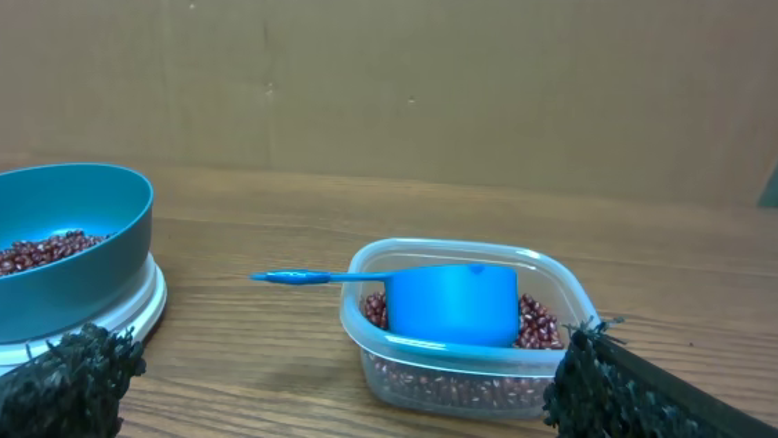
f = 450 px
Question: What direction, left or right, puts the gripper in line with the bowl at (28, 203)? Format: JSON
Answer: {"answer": "left"}

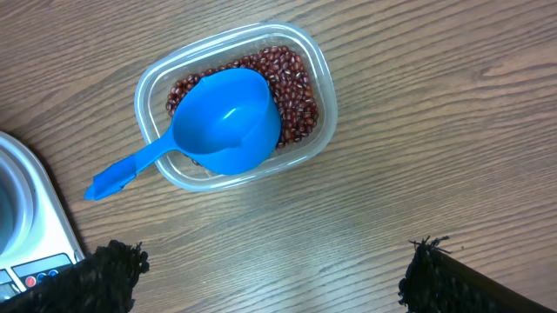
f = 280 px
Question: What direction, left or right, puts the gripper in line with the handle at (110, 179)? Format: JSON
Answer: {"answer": "left"}

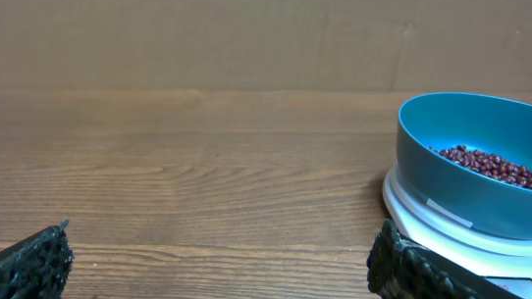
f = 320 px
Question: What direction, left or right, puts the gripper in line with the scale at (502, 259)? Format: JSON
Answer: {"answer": "right"}

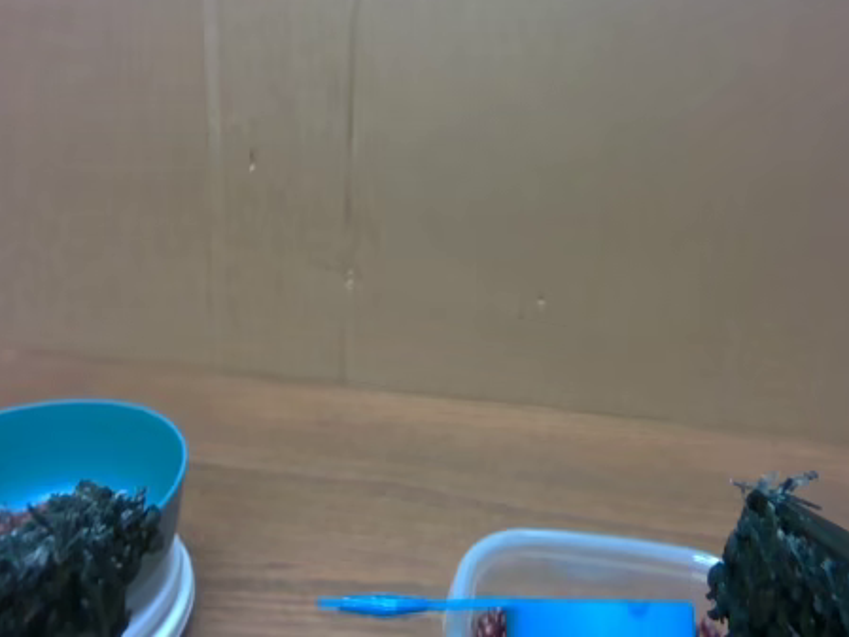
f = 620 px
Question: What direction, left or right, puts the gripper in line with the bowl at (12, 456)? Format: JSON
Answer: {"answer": "left"}

